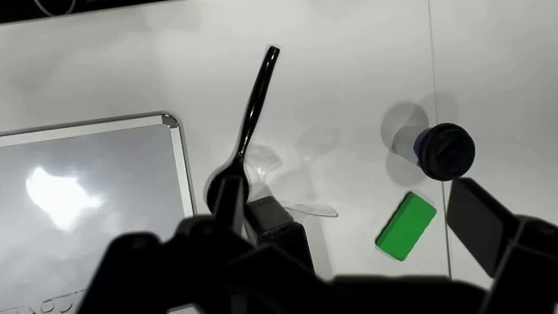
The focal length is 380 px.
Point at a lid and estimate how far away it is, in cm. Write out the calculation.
Pixel: (445, 153)
Endpoints: (417, 161), (473, 142)
Size in pixels = √((473 - 417)² + (161 - 142)²) = 59 px
Real size ≈ 7.8 cm
Distance from the camera = focal length × real size / size in pixels = 380 × 7.8 / 59 = 50.2 cm
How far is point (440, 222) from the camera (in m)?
0.65
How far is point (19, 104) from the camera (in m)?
0.47
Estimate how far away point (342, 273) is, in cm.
62.3
